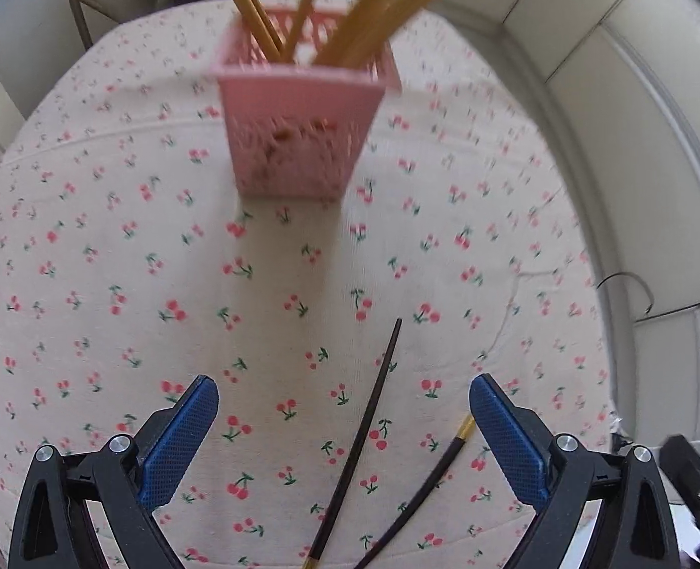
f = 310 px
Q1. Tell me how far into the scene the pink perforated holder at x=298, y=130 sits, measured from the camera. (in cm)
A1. 12.9 centimeters

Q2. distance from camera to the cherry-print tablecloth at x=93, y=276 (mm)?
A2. 149 millimeters

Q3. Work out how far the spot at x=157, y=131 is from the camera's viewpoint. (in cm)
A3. 18.4 centimeters

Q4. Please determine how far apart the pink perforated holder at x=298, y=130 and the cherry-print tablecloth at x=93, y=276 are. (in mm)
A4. 155 millimeters

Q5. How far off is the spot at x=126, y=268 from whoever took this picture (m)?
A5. 0.156 meters

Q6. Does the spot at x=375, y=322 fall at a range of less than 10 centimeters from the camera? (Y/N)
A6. N

